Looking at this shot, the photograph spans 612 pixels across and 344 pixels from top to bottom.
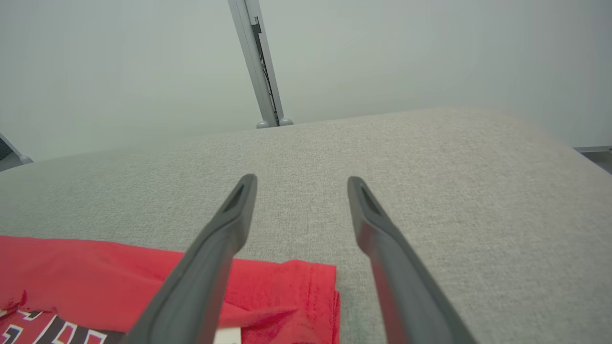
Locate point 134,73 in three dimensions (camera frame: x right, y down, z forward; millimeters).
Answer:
(-462, -261, 623)

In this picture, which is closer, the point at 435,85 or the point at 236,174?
the point at 236,174

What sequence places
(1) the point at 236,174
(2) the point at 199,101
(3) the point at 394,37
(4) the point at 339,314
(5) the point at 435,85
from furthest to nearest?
(2) the point at 199,101
(5) the point at 435,85
(3) the point at 394,37
(1) the point at 236,174
(4) the point at 339,314

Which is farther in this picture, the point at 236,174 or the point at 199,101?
the point at 199,101

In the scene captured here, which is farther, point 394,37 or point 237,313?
point 394,37

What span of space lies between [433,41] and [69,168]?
773 mm

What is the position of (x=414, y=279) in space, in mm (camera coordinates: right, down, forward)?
(29, 29, 61)

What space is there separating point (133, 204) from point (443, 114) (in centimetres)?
42.7

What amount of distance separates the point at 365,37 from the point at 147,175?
0.521 metres

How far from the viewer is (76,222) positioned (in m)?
0.253

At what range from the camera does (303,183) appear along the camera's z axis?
24.9cm

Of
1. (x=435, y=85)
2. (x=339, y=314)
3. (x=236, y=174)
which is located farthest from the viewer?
(x=435, y=85)

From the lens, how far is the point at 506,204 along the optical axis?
194 mm

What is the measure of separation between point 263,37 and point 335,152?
41.7cm

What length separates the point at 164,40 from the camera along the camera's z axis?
56.7 cm

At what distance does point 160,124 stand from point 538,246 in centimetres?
85.2

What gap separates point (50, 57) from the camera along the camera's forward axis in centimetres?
60.7

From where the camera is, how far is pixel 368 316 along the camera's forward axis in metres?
0.145

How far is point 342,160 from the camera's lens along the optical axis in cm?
27.2

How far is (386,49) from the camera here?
1.788 feet

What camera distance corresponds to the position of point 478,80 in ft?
1.862

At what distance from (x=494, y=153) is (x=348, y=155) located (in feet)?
0.521

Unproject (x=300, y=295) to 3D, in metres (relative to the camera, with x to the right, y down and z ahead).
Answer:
(-0.002, 0.080, 0.147)
